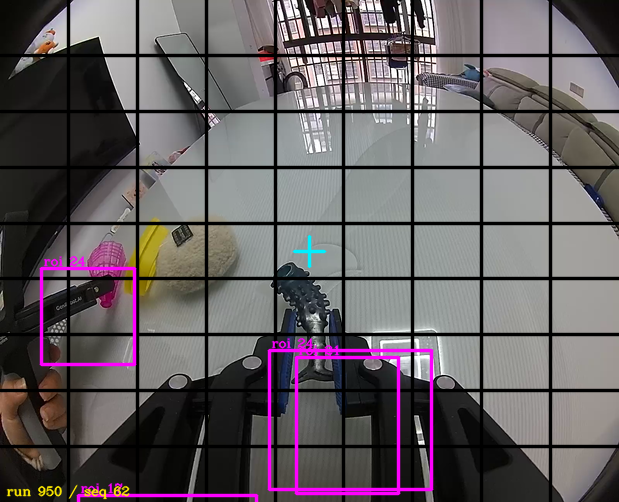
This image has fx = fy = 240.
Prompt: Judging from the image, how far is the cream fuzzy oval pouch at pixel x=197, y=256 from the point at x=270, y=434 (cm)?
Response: 12.7 cm.

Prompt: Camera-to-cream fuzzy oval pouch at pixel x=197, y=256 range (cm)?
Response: 15.8 cm.

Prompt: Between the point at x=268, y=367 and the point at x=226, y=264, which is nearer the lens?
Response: The point at x=268, y=367.

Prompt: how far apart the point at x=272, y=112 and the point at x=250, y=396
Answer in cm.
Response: 63.3 cm.

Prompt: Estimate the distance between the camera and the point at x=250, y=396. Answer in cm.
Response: 6.4 cm.

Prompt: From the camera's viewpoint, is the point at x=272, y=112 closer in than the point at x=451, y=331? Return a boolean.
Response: False

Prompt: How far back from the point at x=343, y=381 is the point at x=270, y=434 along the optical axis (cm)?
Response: 3.7 cm.

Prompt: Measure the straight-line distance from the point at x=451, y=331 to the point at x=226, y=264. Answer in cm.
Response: 16.4 cm.

